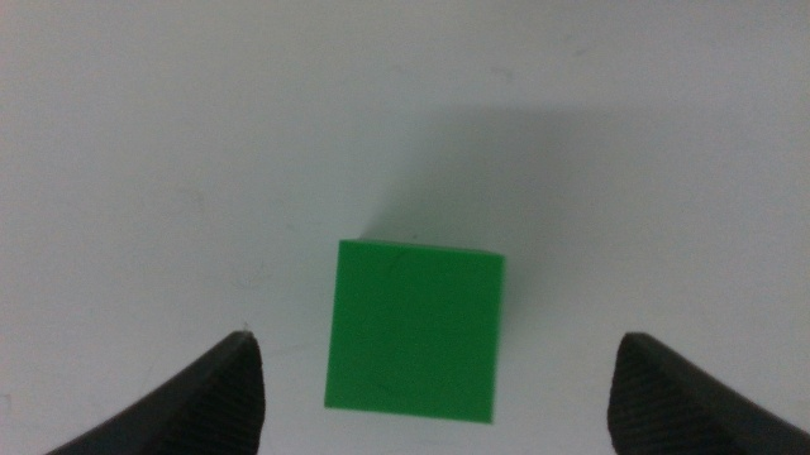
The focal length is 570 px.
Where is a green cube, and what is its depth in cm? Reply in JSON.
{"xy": [414, 330], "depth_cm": 16.5}
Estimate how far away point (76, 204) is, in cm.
21.7
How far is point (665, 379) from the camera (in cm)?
9.7
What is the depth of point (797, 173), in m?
0.212
